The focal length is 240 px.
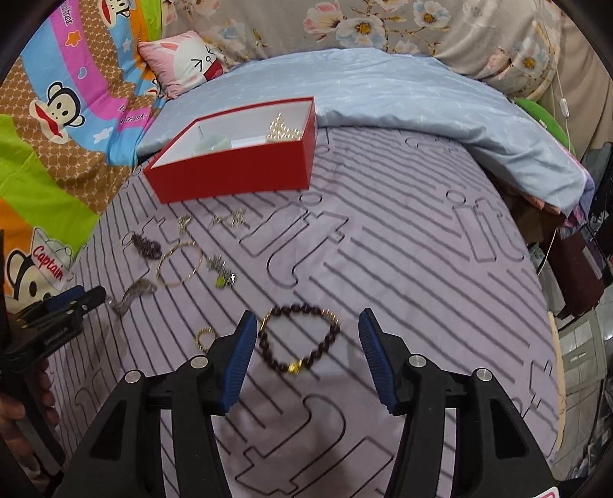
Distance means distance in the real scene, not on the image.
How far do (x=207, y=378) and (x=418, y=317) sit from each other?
15.9 centimetres

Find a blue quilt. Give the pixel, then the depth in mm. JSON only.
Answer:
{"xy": [383, 95], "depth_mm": 395}

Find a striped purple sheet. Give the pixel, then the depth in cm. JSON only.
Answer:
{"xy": [383, 245], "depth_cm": 21.4}

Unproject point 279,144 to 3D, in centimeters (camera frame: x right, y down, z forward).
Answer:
(-2.9, -11.7, 22.4)

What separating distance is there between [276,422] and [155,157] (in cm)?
36.2

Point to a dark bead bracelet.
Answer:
(299, 337)

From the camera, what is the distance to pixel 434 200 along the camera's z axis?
0.240 metres

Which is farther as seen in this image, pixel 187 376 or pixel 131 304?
pixel 131 304

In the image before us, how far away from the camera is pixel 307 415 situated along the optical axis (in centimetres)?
14.1

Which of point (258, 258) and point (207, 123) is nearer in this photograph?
point (258, 258)

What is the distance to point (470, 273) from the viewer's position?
18.3 cm

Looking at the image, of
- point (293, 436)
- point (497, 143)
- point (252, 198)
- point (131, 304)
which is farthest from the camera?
point (497, 143)

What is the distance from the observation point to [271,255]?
224 millimetres

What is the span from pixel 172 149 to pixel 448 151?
0.447m

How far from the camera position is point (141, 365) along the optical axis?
0.168 metres

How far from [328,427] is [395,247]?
0.536ft

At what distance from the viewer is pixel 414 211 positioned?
9.18 inches

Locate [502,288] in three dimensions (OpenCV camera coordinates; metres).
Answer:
(0.184, 0.029, 0.167)

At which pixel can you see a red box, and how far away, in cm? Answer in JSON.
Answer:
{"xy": [233, 174], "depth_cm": 25.9}

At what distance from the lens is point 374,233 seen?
0.224m

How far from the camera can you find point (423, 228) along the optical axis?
0.720 ft
